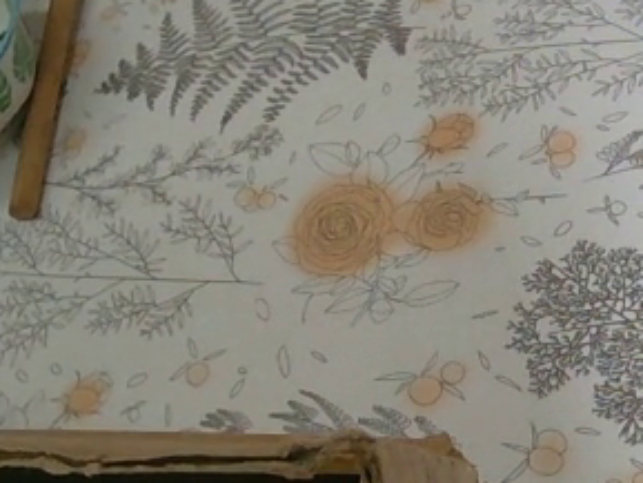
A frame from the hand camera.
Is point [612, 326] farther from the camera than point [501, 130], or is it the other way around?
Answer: point [501, 130]
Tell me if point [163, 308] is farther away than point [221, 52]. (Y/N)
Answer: N
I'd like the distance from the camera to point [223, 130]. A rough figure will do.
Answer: 390 millimetres
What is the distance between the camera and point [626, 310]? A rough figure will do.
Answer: 281 millimetres
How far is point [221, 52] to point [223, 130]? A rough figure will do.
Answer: 48 millimetres
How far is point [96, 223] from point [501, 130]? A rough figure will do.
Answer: 180 millimetres
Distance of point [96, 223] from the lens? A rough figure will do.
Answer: 390 millimetres
